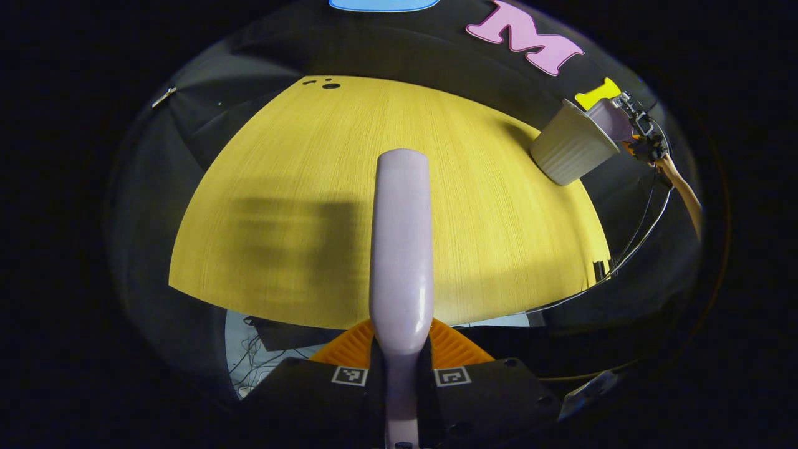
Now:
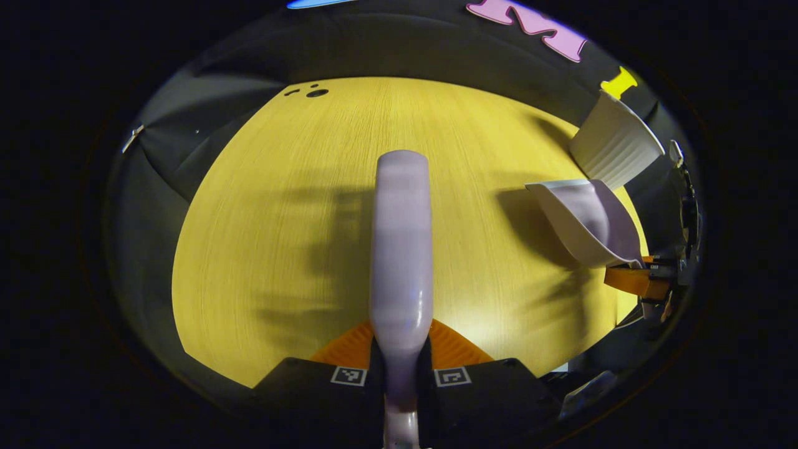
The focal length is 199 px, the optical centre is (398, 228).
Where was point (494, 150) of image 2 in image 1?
[462, 148]
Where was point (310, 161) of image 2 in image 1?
[327, 144]
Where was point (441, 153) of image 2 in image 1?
[422, 147]
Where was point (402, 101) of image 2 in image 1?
[396, 103]
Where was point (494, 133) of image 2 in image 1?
[465, 135]
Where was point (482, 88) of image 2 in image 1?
[465, 95]
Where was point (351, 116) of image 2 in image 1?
[357, 112]
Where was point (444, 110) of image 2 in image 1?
[429, 114]
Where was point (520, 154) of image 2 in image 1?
[483, 153]
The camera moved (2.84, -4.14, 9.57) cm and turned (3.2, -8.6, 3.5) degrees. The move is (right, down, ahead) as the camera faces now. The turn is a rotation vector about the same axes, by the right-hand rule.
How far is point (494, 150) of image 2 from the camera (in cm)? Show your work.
Match in image 1: (462, 148)
Lens distortion: too large to triangulate
Estimated depth: about 26.1 cm
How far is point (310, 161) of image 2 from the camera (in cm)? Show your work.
Match in image 1: (327, 144)
Lens distortion: too large to triangulate
Estimated depth: about 22.2 cm
